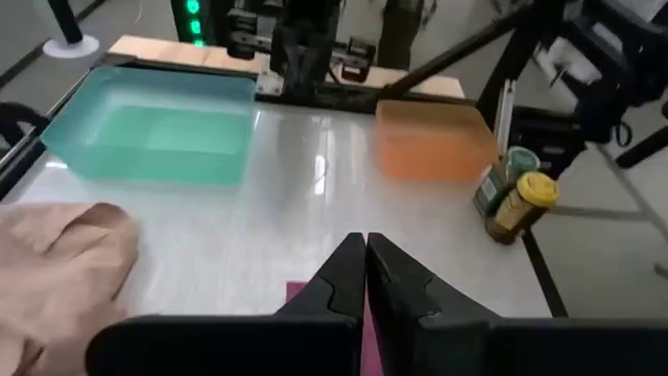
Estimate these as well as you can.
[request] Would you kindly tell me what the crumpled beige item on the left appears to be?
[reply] It appears to be a piece of cloth.
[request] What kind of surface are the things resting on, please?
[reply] A shiny white tabletop
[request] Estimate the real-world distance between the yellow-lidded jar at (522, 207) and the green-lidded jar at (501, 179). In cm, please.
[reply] 5.4 cm
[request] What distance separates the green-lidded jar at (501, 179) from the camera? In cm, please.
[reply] 47.4 cm
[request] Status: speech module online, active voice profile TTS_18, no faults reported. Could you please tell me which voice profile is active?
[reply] The active voice profile is TTS_18.
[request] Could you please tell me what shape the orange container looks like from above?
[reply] It looks roughly rectangular.
